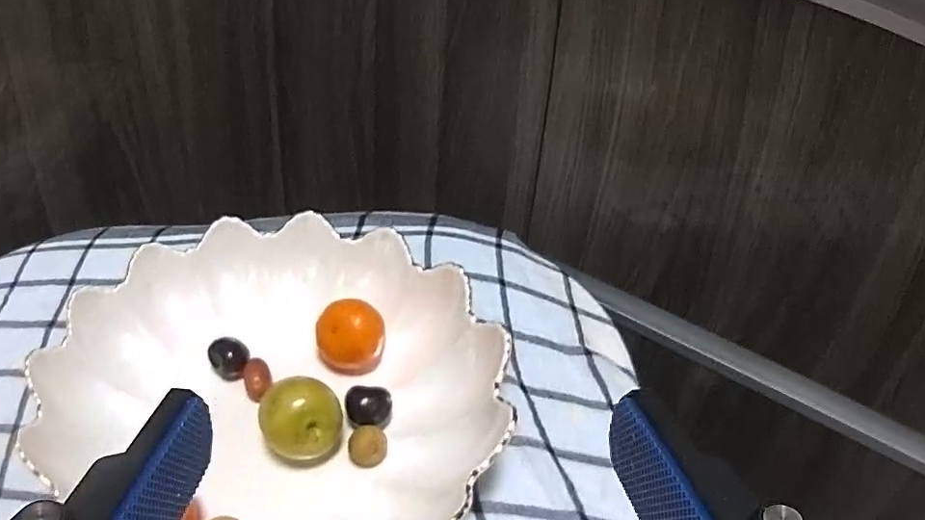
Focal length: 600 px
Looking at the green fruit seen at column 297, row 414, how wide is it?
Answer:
approximately 4.7 cm
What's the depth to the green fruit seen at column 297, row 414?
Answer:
approximately 30.8 cm
